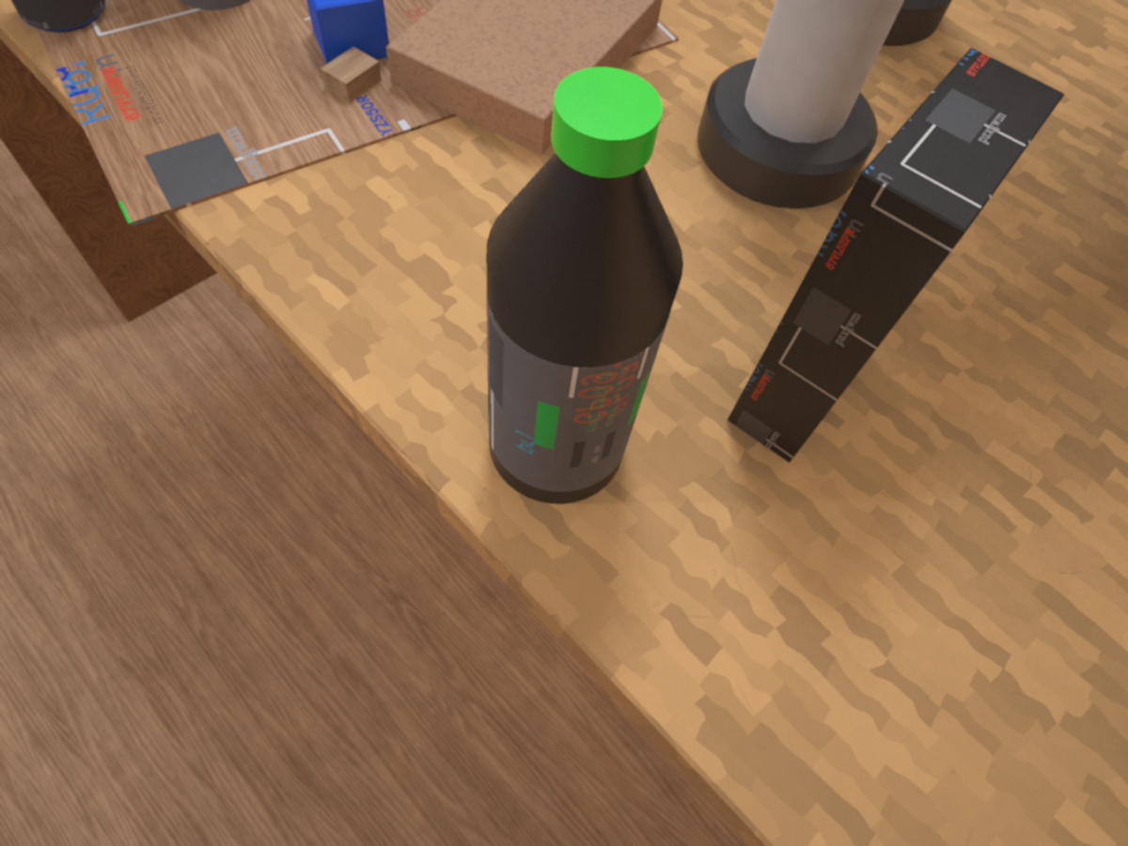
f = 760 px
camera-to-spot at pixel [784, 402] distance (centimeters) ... 35.8
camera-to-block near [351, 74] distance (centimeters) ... 48.2
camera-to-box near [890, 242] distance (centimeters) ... 26.3
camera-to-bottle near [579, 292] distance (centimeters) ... 23.9
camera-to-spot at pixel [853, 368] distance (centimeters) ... 31.4
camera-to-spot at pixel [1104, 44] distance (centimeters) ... 59.3
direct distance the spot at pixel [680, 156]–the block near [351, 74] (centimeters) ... 21.5
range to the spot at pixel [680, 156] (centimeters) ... 49.3
